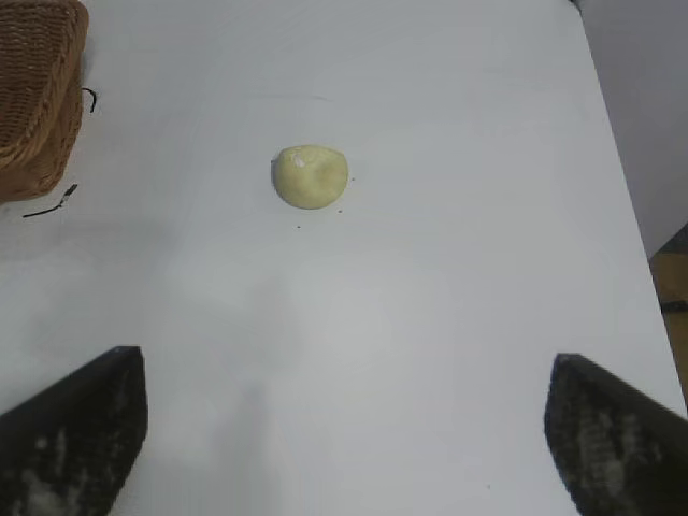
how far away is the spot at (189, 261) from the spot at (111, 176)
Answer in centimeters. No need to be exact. 12
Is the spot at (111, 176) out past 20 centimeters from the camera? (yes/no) Yes
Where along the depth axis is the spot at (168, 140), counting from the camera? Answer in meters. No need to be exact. 0.50
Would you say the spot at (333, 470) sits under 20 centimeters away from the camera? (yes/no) No
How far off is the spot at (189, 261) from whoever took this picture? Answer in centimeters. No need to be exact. 44
